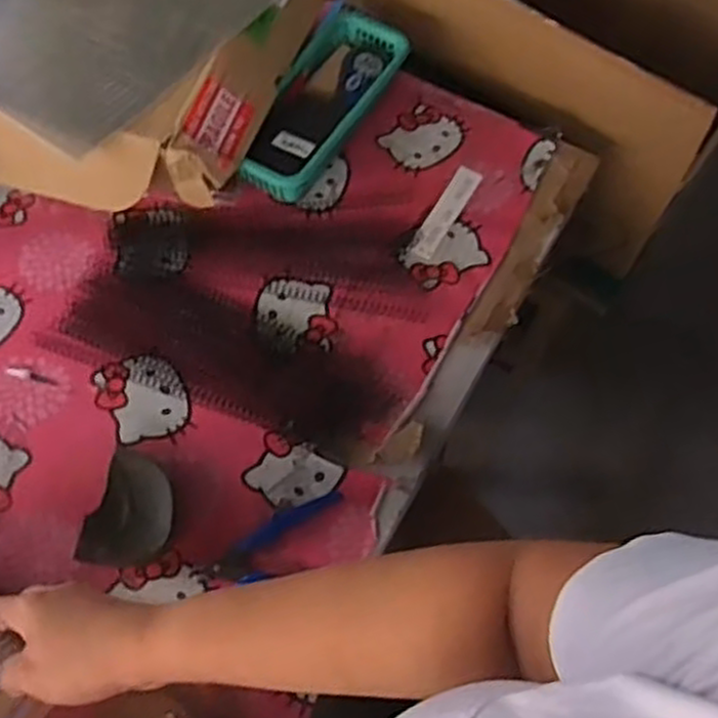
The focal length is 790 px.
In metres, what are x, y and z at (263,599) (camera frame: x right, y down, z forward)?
(-0.053, 0.134, 0.436)

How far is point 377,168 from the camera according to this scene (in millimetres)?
791

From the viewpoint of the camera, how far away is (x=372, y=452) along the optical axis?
0.648 metres

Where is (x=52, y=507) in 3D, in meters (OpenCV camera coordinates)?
(-0.242, 0.118, 0.630)

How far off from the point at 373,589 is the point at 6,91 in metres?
0.613

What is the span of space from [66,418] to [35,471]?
0.049m

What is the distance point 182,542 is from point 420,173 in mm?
419

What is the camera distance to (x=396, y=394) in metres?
0.671

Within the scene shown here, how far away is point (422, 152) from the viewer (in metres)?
0.798

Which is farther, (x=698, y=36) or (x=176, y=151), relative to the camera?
(x=698, y=36)

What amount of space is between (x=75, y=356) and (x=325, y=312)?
218 mm

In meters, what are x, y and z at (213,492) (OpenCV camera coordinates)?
(-0.117, 0.107, 0.635)

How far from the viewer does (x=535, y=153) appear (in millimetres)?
799

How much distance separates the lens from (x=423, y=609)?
408 millimetres

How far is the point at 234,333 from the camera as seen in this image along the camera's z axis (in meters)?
0.700

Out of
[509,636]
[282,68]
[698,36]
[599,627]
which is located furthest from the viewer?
[698,36]

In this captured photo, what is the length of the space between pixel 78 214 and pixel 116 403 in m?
0.198

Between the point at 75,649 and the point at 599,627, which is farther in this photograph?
the point at 75,649

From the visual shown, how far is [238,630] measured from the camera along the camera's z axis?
43.7cm

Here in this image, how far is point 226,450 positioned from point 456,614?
0.981 feet

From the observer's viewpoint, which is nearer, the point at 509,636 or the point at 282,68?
the point at 509,636

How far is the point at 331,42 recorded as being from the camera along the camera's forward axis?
2.683 feet

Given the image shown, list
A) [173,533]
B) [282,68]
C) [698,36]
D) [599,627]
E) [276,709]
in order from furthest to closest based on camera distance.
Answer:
[698,36]
[282,68]
[173,533]
[276,709]
[599,627]
